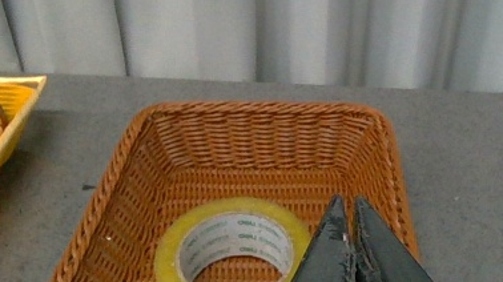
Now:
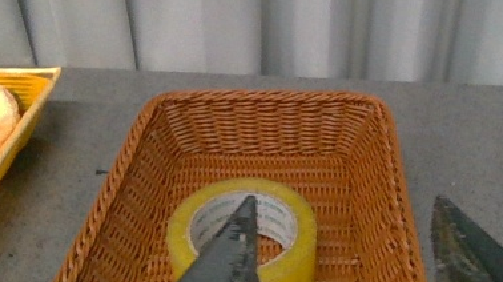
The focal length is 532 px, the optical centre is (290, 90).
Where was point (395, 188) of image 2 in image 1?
[397, 208]
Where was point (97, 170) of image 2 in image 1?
[84, 186]
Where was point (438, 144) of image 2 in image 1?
[440, 155]
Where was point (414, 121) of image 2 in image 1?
[415, 131]
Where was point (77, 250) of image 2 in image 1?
[59, 280]
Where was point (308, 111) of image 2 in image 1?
[304, 123]
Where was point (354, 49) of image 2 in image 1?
[352, 55]
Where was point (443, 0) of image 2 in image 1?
[445, 4]
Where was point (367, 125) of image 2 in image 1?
[367, 138]
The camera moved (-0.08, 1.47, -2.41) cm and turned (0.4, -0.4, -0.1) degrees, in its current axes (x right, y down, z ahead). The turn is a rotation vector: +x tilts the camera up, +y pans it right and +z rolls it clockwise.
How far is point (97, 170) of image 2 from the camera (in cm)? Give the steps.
Same point in image 1: (84, 186)
Lens distortion: small
Without the rotation = (84, 186) rotated by (-0.4, 0.4, 0.1) degrees = (88, 189)
Shift in y = 189 - 170 = 19 px
Pixels from centre = 189 - 90 = 99 px
Depth = (focal length * move down - pixels from centre * move ahead) / shift = (532 * 1.47 - 99 * (-2.41)) / 19 = (782.04 - (-238.59)) / 19 = 1020.63 / 19 = 53.7 cm
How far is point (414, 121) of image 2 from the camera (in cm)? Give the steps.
Same point in image 1: (415, 131)
Lens distortion: small
Without the rotation = (415, 131) rotated by (-0.4, 0.4, 0.1) degrees = (419, 135)
Shift in y = 135 - 121 = 14 px
Pixels from centre = 135 - 90 = 45 px
Depth = (focal length * move down - pixels from centre * move ahead) / shift = (532 * 1.47 - 45 * (-2.41)) / 14 = (782.04 - (-108.45)) / 14 = 890.49 / 14 = 63.6 cm
